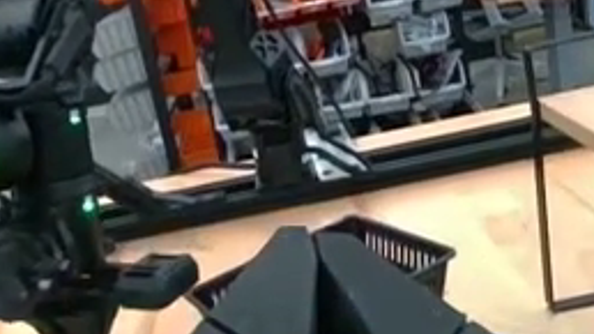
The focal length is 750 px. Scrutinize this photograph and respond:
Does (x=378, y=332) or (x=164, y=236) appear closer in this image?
(x=378, y=332)

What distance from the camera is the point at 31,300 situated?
454 millimetres

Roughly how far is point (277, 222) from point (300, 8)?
1631 millimetres

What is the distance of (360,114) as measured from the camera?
238.5 cm

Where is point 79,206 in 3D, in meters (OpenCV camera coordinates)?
(-0.141, 0.025, 0.470)

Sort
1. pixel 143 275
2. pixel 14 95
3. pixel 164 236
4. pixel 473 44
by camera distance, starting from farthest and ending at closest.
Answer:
pixel 473 44 → pixel 164 236 → pixel 143 275 → pixel 14 95

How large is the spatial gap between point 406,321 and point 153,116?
279.1cm

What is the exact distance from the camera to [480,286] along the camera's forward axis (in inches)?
22.22

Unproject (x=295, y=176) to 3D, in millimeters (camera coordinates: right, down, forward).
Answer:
(-3, 9, 776)

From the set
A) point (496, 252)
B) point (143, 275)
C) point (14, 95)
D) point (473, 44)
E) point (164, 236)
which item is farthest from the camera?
point (473, 44)

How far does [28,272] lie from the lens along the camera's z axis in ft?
1.486

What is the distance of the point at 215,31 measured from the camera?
0.705 m

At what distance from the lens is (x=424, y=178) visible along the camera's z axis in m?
0.773

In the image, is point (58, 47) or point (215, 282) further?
point (215, 282)

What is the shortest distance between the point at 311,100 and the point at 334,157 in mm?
64

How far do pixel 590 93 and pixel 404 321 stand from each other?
1.411ft

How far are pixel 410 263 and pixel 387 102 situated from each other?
1888 mm

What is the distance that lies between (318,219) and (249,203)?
0.080 m

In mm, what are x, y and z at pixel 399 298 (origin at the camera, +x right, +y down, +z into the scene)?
(10, 14, 80)

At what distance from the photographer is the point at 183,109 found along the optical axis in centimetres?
272.4

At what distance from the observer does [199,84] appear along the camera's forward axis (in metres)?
2.674

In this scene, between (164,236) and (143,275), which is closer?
(143,275)

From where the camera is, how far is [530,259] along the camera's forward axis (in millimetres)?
590
